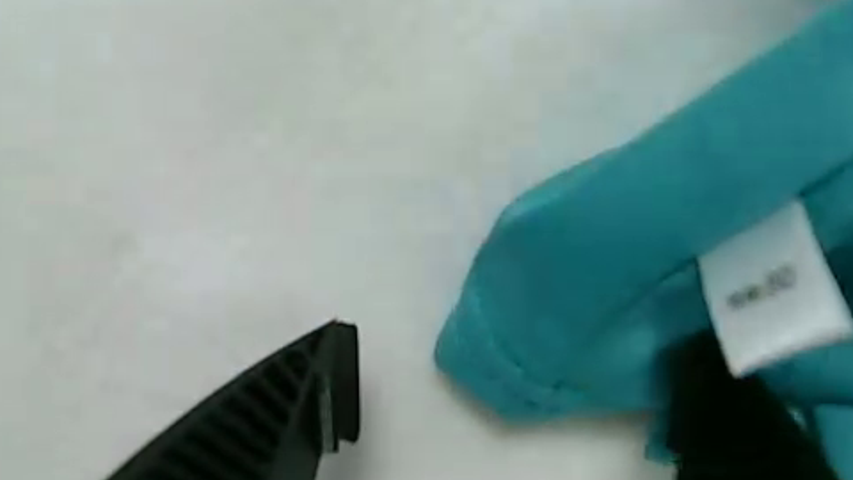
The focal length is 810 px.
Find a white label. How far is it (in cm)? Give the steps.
Pixel: (773, 290)
Edge pixels: (744, 231), (795, 353)
Apparent size = √((795 - 744)² + (353 - 231)²) = 132 px
Actual size ≈ 1.7 cm
Depth = focal length · actual size / apparent size = 810 · 1.7 / 132 = 10.4 cm
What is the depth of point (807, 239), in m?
0.10
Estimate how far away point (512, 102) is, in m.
0.13
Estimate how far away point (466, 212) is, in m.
0.14
